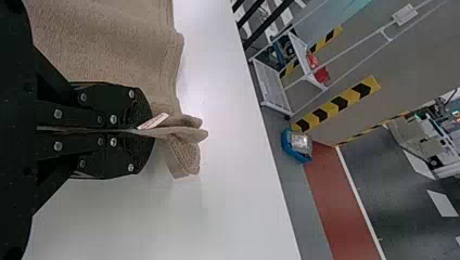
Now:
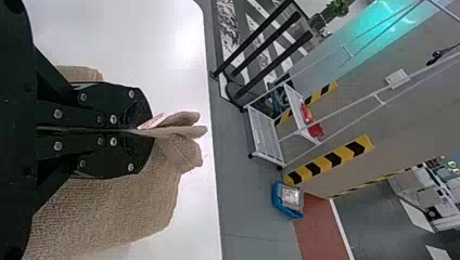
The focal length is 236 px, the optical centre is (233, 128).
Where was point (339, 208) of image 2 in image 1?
[344, 155]
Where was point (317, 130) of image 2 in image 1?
[323, 74]
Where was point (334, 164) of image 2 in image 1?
[341, 107]
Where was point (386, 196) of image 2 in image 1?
[390, 147]
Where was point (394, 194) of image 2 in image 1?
[397, 145]
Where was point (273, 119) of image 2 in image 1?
[278, 72]
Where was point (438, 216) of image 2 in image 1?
[440, 164]
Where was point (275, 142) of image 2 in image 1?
[281, 93]
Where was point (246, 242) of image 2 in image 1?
hidden
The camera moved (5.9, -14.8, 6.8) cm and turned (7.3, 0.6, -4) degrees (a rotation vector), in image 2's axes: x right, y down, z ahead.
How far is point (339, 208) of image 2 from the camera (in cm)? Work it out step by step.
Same point in image 1: (344, 155)
Lens distortion: small
Without the rotation = (344, 155) rotated by (-7.3, -0.6, 4) degrees = (340, 194)
Disparity in y = 194 - 208 = -14 px
Pixels from centre = 194 - 128 = 66 px
Depth = (focal length * move down - pixels from centre * move ahead) / disparity = (236 * (-14.8) - 66 * 6.8) / (-14) = (-3492.8 - 448.8) / (-14) = -3941.6 / (-14) = 281.5 cm
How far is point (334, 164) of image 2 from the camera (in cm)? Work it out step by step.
Same point in image 1: (341, 107)
Lens distortion: small
Without the rotation = (341, 107) rotated by (-7.3, -0.6, 4) degrees = (338, 145)
Disparity in y = 145 - 164 = -19 px
Pixels from centre = 145 - 128 = 17 px
Depth = (focal length * move down - pixels from centre * move ahead) / disparity = (236 * (-14.8) - 17 * 6.8) / (-19) = (-3492.8 - 115.6) / (-19) = -3608.4 / (-19) = 189.9 cm
